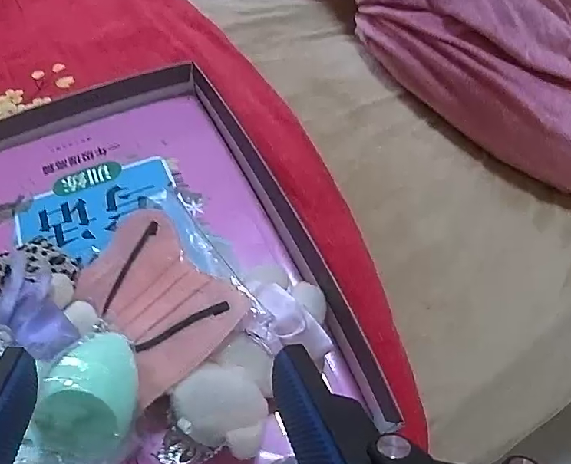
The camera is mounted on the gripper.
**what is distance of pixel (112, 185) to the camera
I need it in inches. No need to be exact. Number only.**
12

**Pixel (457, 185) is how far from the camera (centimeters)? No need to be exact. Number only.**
35

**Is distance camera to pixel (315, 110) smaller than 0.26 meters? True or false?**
false

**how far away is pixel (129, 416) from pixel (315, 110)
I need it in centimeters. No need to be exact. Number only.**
28

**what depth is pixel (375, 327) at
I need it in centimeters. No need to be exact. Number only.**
27

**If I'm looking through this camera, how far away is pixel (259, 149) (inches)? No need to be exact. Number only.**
13

